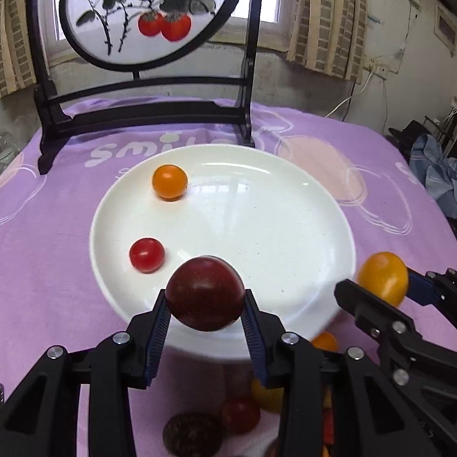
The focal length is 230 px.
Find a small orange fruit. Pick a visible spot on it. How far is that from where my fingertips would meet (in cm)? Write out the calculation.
Where the fingertips would meet: pixel (204, 299), depth: about 13.1 cm
Small orange fruit: pixel (169, 181), depth: about 22.9 cm
Ahead = object depth - fingertip depth = 22.9 - 13.1 = 9.8 cm
Right of the fingertips: about -3.7 cm
Down from the fingertips: about -9.7 cm
Distance = sqrt(ahead^2 + right^2 + down^2) = sqrt(9.8^2 + (-3.7)^2 + (-9.7)^2) = 14.3 cm
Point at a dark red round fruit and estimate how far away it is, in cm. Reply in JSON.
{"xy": [204, 292], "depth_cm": 9.8}
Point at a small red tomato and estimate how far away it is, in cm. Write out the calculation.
Position in the image: (146, 255)
Opposite edges: (129, 255), (165, 255)
Size in the image = 165 - 129 = 36 px
Actual size: about 3.0 cm
Distance = focal length * actual size / size in the image = 230 * 3.0 / 36 = 19.2 cm
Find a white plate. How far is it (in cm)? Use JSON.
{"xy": [281, 234], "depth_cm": 22.7}
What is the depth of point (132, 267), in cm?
19.4
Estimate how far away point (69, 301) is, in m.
0.176
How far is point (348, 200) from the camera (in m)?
0.267
